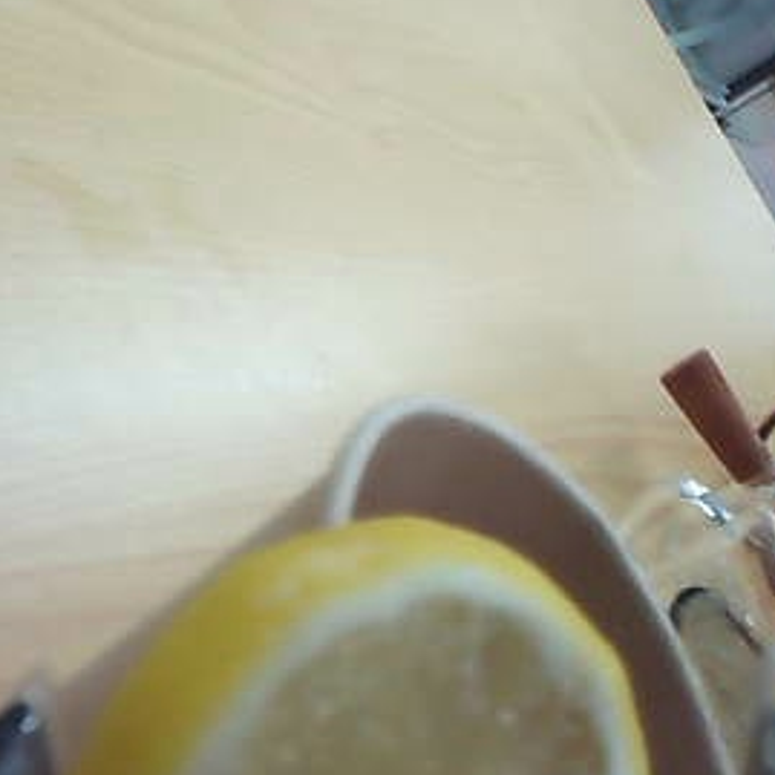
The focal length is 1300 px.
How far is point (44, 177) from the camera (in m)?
0.27
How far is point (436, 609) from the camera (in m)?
0.10
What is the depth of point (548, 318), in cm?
47.3
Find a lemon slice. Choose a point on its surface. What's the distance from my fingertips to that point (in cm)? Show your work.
Where the fingertips would meet: pixel (392, 757), depth: about 9.5 cm
Lemon slice: pixel (375, 727), depth: about 9.6 cm
Forward = object depth - fingertip depth = 9.6 - 9.5 = 0.1 cm
Right of the fingertips: about -0.1 cm
Down from the fingertips: about -0.2 cm
Distance = sqrt(forward^2 + right^2 + down^2) = sqrt(0.1^2 + (-0.1)^2 + (-0.2)^2) = 0.2 cm
